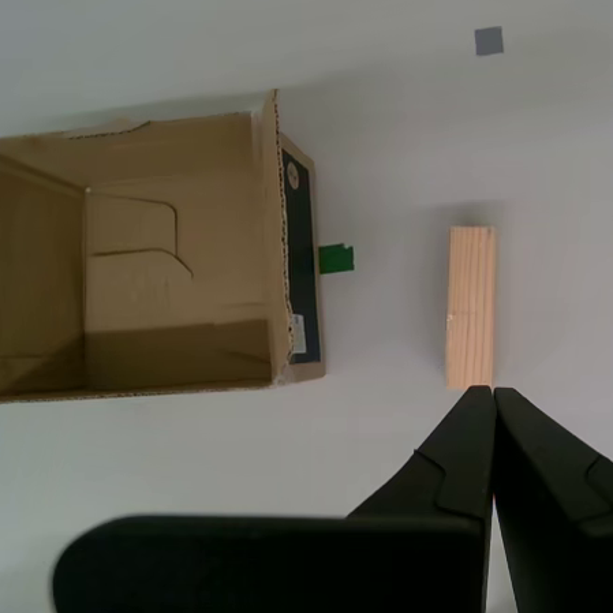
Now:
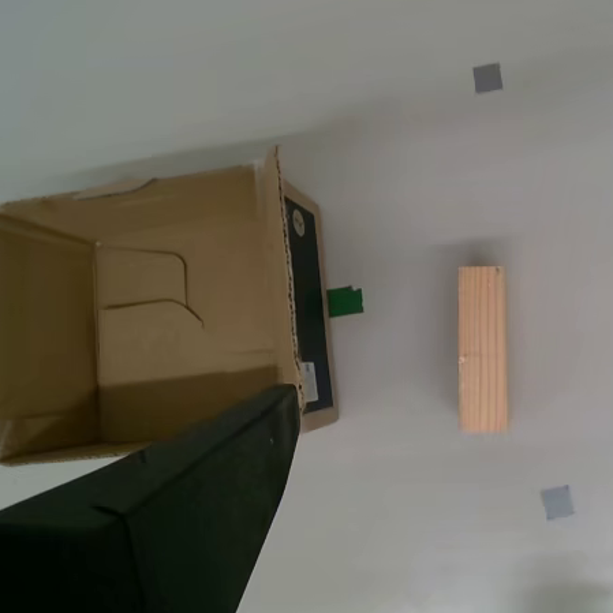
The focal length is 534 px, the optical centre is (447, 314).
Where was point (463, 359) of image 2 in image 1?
[450, 316]
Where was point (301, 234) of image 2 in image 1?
[295, 187]
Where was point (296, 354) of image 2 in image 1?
[288, 298]
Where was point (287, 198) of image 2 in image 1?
[283, 148]
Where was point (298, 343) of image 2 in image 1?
[289, 288]
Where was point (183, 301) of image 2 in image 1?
[173, 251]
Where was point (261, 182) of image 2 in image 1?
[258, 128]
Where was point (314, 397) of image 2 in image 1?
[302, 350]
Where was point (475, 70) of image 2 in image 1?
[477, 32]
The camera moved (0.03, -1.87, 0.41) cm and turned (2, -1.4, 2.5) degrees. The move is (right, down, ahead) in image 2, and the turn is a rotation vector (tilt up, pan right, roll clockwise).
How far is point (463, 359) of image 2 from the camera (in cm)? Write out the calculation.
Same point in image 1: (450, 316)
Lens distortion: small
Without the rotation = (450, 316) rotated by (-2, 1.4, -2.5) degrees = (464, 334)
Parallax in y = 334 - 359 = -25 px
Pixels from centre = 334 - 314 = 20 px
Depth = (focal length * move down - pixels from centre * move ahead) / parallax = (534 * (-1.87) - 20 * 0.41) / (-25) = (-998.58 - 8.2) / (-25) = -1006.78 / (-25) = 40.3 cm
